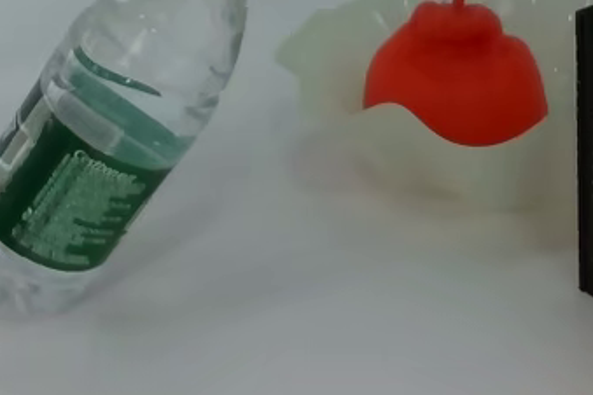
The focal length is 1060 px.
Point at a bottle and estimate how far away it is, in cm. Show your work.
Pixel: (130, 86)
Edges: (54, 53), (191, 144)
Size in the image = sqrt((191 - 54)**2 + (144 - 53)**2) = 164 px
Actual size ~ 5.9 cm
Distance = focal length * actual size / size in the image = 1060 * 5.9 / 164 = 38.1 cm
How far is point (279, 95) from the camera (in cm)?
60.9
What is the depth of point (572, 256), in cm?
41.9
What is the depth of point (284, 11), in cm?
75.0
